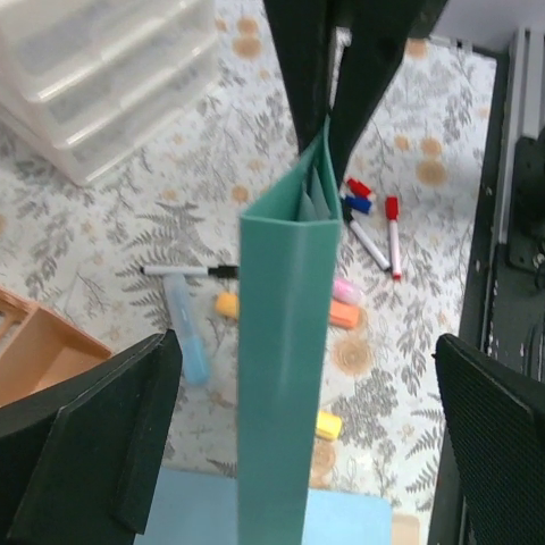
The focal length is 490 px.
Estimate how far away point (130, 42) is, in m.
0.464
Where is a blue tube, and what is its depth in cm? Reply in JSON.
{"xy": [174, 281], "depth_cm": 51.0}
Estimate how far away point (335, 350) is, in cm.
51.4
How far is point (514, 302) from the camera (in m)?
0.558
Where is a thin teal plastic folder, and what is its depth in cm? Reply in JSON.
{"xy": [268, 471], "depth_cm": 13.5}
